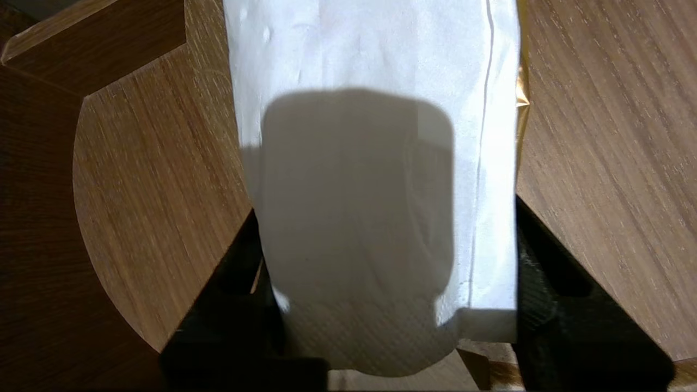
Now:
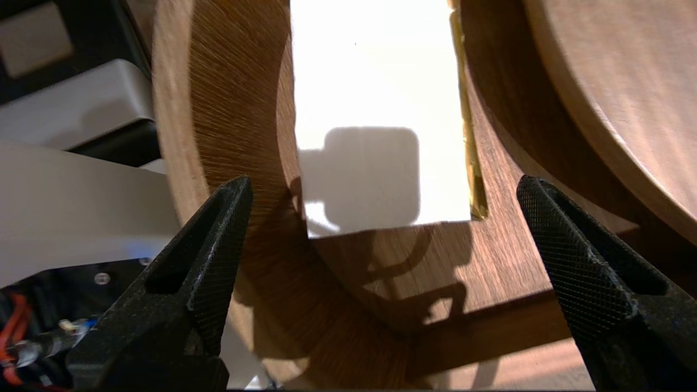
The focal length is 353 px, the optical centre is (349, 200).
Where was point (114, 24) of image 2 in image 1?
out of view
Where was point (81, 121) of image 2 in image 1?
out of view
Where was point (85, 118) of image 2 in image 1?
out of view
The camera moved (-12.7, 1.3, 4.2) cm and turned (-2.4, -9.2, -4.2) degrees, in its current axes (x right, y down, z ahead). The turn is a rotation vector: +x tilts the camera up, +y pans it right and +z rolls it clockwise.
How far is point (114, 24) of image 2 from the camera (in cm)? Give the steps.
In image 1: out of view, so can't triangulate
Depth by eye ≈ 30.9 cm
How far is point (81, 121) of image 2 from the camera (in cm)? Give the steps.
In image 1: out of view, so can't triangulate
Depth by eye ≈ 29.1 cm
